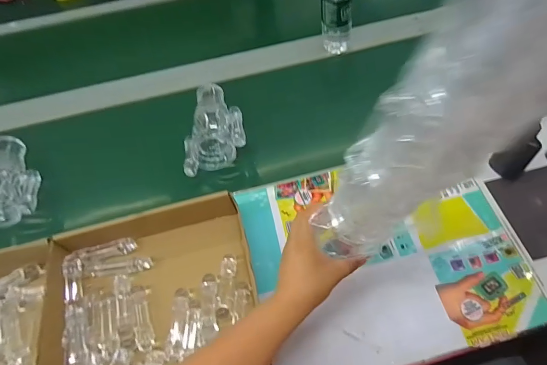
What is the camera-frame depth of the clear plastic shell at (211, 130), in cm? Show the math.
Edges: (216, 84), (213, 172)
Actual span across the view ≈ 16.5 cm
Apparent span = √((216 − 213)² + (172 − 84)²) = 88 px
Focal length ≈ 350 px
Distance from the camera = focal length × actual span ÷ apparent span = 350 × 16.5 ÷ 88 = 65.6 cm
